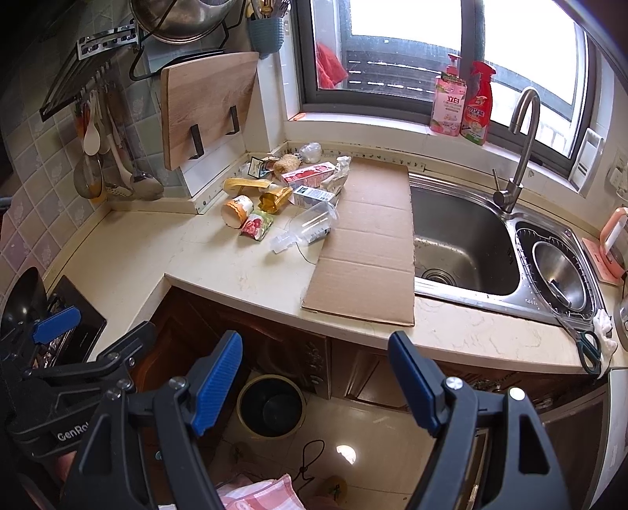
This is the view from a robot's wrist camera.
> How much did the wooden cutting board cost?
The photo can't show what the cutting board cost, so I can't tell.
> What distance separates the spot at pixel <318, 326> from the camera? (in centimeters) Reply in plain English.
Maybe 34 centimeters.
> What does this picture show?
It shows a kitchen counter with a pile of packaging and other small items, a flat piece of cardboard and a metal sink beneath a window, with black and blue grippers in the foreground.
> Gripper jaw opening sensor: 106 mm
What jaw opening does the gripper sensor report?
The sensor reports a jaw opening of 106 mm.
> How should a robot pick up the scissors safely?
It should grip them by the handles with the blades closed and pointed away from people.
